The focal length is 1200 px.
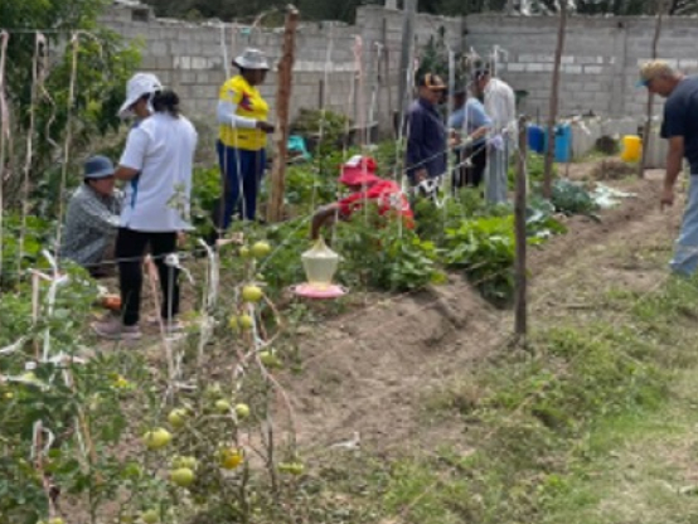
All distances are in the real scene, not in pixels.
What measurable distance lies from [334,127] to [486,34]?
7.51 m

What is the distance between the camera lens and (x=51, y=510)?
3025mm

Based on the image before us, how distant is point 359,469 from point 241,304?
0.99 m

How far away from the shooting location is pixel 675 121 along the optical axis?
8140mm

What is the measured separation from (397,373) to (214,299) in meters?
2.36

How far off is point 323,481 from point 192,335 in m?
0.84

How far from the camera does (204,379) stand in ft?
12.2

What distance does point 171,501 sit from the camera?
3479 millimetres

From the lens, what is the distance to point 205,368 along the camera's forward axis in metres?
3.82

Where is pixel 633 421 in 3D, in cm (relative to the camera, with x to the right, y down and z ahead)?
(133, 74, 565)

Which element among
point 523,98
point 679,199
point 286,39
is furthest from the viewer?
point 523,98

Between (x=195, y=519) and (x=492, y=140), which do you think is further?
(x=492, y=140)

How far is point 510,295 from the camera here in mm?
7886

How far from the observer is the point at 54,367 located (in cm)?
295

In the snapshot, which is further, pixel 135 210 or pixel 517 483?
pixel 135 210

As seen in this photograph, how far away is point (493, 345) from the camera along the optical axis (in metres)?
6.68

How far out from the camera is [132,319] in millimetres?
6234

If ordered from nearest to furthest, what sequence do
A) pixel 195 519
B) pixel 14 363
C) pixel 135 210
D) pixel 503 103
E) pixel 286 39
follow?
pixel 14 363
pixel 195 519
pixel 135 210
pixel 286 39
pixel 503 103

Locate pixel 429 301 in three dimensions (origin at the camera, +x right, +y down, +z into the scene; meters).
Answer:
(0.48, 0.24, 7.17)

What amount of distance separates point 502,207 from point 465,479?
5.10 m

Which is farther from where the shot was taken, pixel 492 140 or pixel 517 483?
pixel 492 140

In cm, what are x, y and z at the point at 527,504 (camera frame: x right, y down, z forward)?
(69, 93, 466)

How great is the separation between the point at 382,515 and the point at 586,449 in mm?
1377
